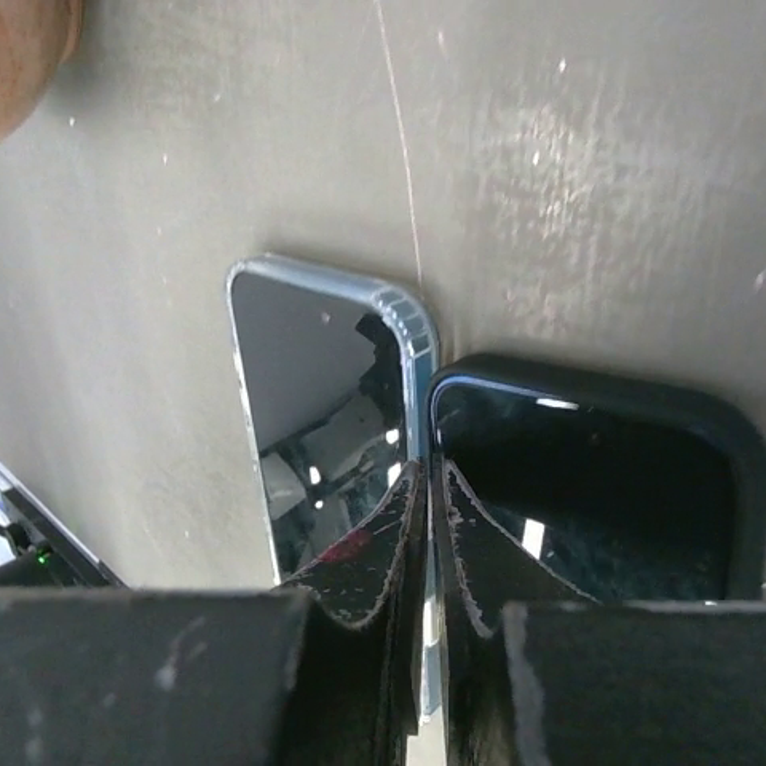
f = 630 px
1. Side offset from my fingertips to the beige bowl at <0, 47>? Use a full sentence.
In the left-right direction, the beige bowl at <0, 47> is displaced from the claw by 119 mm to the left.
